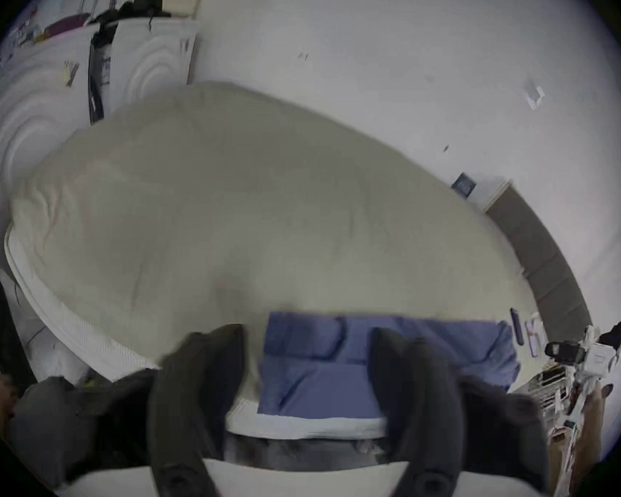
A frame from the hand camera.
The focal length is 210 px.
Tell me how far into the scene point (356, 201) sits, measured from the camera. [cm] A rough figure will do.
46
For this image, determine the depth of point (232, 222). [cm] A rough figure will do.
30
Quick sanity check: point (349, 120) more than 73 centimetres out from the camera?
Yes.
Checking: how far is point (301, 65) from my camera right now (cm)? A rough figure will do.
79
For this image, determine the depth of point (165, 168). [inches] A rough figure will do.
12
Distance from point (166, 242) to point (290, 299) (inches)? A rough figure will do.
7
